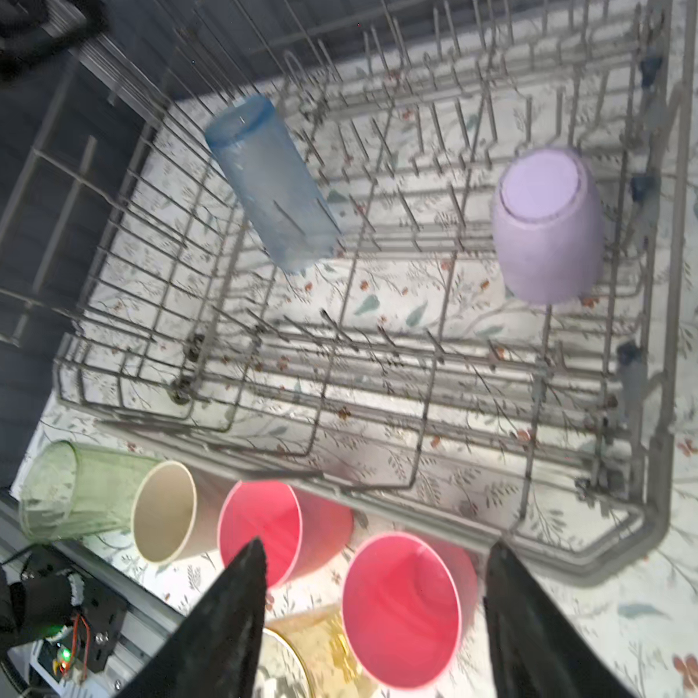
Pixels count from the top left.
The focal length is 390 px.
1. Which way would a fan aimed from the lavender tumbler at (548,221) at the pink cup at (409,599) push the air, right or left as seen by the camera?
Left.
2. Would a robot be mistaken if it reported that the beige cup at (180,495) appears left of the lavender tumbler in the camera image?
No.
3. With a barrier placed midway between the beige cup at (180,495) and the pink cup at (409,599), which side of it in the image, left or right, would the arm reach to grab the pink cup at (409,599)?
Right.
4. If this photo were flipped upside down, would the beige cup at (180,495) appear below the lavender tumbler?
No.
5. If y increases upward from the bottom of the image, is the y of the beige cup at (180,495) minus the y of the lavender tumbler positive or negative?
Negative.
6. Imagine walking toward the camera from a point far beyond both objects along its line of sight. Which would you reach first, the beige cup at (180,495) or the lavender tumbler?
The beige cup.
